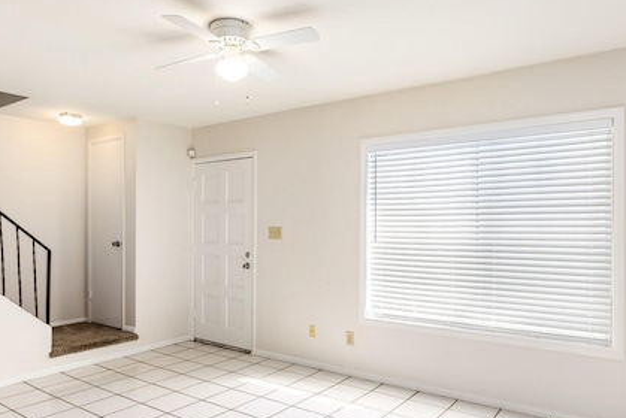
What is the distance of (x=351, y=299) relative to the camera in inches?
172

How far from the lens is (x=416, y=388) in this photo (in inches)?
156

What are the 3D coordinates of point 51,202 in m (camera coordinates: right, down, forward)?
(-3.08, -0.07, 5.57)

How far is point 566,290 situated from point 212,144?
393cm

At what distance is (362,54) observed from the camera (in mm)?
3336

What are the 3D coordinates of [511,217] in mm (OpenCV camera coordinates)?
(1482, 68, 3570)

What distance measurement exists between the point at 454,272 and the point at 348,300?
1.04m

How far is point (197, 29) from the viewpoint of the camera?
2491 mm

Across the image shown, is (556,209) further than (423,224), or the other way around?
(423,224)

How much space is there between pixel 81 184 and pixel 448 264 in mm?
4504

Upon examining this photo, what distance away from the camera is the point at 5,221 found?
5.20m

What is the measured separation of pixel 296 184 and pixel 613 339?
9.66ft

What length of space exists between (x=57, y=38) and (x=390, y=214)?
2800 mm

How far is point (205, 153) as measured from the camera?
18.5 feet

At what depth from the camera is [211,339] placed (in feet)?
18.0

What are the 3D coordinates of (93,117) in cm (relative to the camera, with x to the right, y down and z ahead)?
(-240, -99, 523)

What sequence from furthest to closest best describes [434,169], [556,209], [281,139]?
[281,139] > [434,169] > [556,209]

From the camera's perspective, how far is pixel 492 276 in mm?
3651

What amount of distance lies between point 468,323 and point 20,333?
12.8 feet

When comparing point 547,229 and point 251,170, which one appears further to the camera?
point 251,170

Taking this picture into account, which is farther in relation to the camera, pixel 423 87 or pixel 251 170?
pixel 251 170

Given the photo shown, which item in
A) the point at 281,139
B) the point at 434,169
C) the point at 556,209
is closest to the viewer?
the point at 556,209

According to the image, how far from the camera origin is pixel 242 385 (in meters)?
4.05
